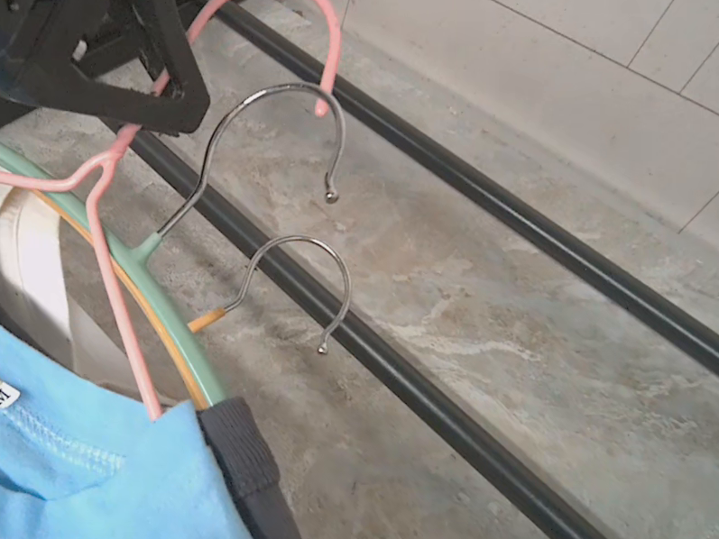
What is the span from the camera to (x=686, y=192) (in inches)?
20.54

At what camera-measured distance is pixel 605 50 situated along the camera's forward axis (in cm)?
49.2

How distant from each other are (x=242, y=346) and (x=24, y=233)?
0.18 m

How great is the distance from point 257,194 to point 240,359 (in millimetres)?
133

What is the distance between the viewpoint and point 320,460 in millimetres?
360

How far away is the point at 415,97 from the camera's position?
1.879 ft

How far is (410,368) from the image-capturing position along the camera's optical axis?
0.39 meters

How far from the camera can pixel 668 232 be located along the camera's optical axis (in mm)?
541

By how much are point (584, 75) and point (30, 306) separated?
1.439 ft

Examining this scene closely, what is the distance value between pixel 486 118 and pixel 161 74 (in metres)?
0.40

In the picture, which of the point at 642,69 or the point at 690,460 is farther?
the point at 642,69

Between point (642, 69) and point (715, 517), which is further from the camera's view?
point (642, 69)

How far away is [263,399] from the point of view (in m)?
0.37

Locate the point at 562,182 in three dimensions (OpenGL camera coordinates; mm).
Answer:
(146, 64, -525)

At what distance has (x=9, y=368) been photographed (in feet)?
0.61

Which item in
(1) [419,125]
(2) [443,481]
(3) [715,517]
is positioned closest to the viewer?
(2) [443,481]

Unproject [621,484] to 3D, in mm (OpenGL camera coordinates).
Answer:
(139, -113, -402)

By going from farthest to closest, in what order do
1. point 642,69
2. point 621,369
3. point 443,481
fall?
1. point 642,69
2. point 621,369
3. point 443,481

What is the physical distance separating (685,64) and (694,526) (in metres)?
0.27

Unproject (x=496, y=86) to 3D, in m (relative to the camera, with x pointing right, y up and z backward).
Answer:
(0.105, 0.143, -0.549)

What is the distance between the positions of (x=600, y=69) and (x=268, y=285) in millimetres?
288

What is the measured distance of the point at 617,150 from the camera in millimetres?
531
